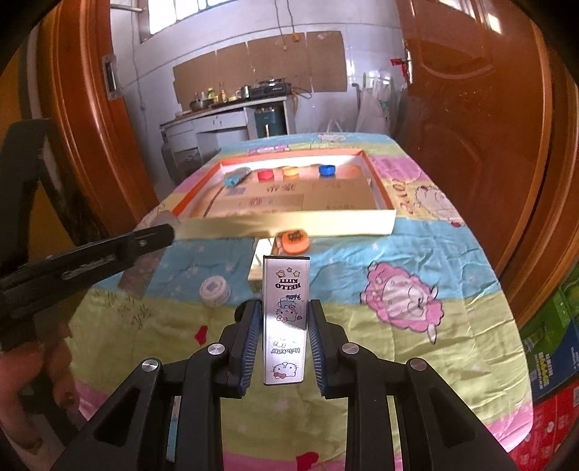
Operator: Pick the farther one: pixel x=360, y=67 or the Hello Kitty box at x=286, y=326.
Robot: pixel x=360, y=67
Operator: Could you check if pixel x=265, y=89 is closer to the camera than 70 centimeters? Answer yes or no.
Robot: no
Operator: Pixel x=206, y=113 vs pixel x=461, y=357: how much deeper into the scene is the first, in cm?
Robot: about 139.8 centimeters
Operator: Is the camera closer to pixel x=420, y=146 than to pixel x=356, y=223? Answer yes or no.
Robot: no
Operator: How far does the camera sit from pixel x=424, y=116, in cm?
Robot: about 69.1 centimeters
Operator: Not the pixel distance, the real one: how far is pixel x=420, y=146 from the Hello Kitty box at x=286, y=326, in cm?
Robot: about 104.4 centimeters
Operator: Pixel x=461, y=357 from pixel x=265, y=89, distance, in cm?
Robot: about 182.8 centimeters
